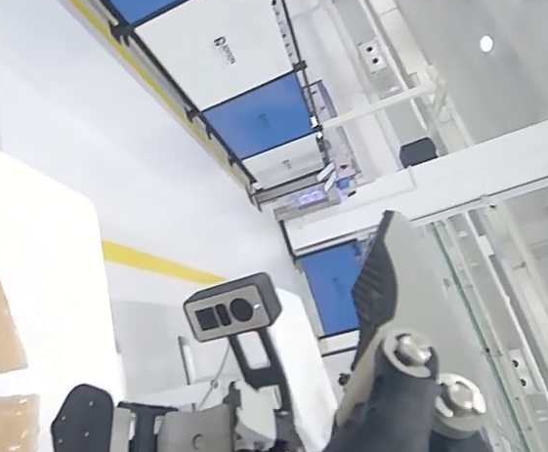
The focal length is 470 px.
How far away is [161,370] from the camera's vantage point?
7.588 feet

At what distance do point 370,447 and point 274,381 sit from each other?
304 millimetres

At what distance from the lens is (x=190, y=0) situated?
2.948m

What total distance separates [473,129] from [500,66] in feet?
3.018

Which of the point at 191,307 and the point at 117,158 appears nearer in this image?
the point at 191,307

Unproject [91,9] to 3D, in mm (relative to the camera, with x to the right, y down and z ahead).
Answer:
(-1102, -1365, 2662)

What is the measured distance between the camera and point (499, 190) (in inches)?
214.43

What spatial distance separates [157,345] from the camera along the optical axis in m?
2.347

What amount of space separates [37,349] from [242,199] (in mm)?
4945

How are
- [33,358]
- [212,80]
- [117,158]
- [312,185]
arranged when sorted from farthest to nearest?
[312,185], [212,80], [117,158], [33,358]

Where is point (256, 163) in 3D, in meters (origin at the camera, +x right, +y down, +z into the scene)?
(-0.191, -0.710, 5.417)

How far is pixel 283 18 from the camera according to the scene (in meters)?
3.443

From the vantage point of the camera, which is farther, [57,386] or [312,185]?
[312,185]

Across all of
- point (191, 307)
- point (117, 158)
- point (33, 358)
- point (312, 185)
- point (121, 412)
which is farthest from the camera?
point (312, 185)

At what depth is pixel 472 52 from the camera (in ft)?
21.725

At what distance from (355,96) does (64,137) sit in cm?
522.4

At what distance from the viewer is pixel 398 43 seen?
22.030 ft

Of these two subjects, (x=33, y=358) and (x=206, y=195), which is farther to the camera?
(x=206, y=195)

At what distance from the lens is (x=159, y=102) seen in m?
3.490

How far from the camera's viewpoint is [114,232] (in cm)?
221.3

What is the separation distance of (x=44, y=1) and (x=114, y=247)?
1.325 m

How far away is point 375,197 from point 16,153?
5.000m

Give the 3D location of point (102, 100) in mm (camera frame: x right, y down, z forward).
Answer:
(-943, -714, 2474)
